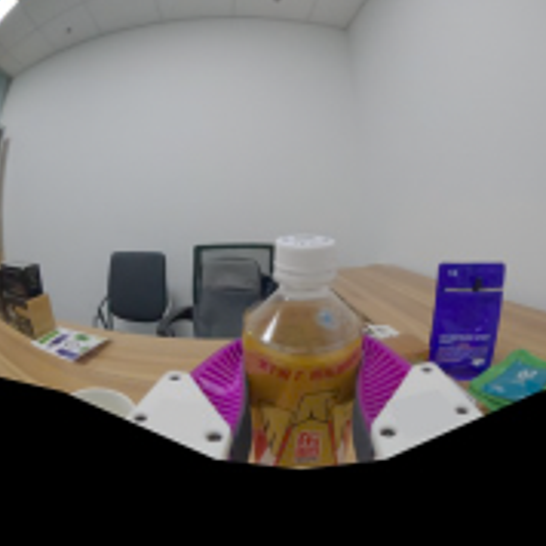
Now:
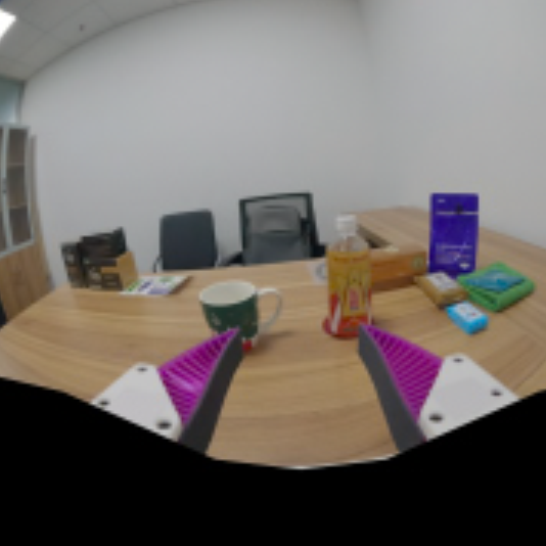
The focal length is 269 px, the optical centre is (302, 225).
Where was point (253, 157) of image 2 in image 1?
[216, 199]
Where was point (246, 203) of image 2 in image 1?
[203, 251]
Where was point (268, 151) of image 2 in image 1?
[233, 194]
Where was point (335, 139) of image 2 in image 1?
[310, 186]
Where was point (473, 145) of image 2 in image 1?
[473, 195]
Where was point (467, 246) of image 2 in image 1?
[485, 336]
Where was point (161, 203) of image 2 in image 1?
[114, 238]
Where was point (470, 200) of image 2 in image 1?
[493, 272]
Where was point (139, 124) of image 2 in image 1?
[102, 146]
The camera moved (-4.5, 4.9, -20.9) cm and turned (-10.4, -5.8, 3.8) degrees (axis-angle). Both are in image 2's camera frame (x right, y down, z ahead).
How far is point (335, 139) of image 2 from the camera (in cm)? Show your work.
In image 1: (310, 186)
Lens distortion: small
Corrected for the turn = (310, 186) rotated by (10.4, 5.8, -3.8) degrees = (334, 132)
Shift in y = 132 - 139 = -7 px, too small to triangulate
Depth: about 181.3 cm
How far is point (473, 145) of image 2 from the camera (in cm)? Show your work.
In image 1: (473, 195)
Lens distortion: too large to triangulate
Depth: about 93.1 cm
